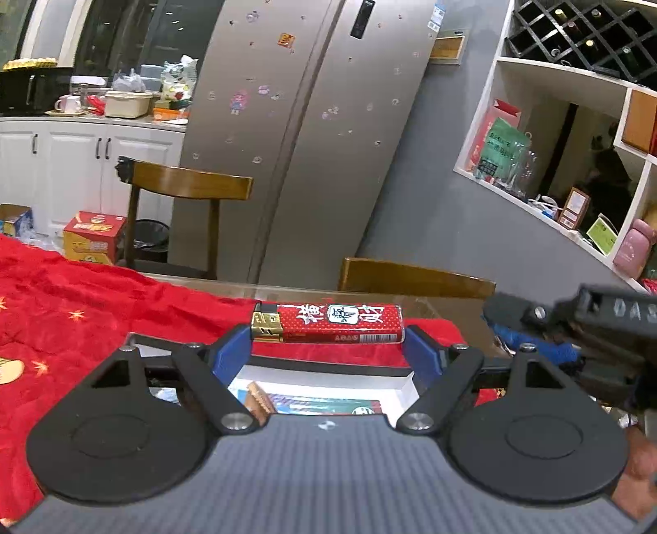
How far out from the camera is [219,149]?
1.129 metres

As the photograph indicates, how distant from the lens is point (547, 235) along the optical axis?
2.502ft

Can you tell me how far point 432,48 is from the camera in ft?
3.782

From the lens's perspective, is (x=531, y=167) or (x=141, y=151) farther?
(x=141, y=151)

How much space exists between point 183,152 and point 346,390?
3.675 ft

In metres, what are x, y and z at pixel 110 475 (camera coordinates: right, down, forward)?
(-0.040, 0.040, 0.035)

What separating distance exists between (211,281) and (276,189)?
3.002 feet

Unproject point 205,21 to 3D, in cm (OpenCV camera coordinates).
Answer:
(-77.9, -149.1, 138.4)

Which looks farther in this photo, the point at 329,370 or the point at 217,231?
the point at 217,231

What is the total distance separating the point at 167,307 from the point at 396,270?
0.521 meters

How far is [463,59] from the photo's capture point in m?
1.091

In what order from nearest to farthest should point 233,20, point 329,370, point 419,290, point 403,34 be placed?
1. point 329,370
2. point 419,290
3. point 233,20
4. point 403,34

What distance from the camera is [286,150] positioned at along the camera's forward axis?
48.47 inches

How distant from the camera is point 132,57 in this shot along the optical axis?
1349 millimetres

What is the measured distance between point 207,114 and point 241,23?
1.285 feet

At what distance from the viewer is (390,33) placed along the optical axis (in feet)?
3.495

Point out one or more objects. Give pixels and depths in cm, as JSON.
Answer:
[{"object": "fridge", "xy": [308, 144], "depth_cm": 124.2}, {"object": "red cloth", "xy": [82, 308], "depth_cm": 28.7}, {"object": "red lighter", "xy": [329, 323], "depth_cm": 14.0}, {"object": "white box", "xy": [394, 390], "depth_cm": 34.8}]

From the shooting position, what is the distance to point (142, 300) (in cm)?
33.8
